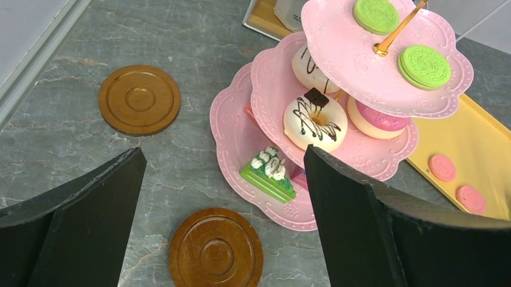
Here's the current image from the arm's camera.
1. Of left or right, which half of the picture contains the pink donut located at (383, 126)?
right
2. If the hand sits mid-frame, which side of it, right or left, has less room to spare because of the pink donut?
right
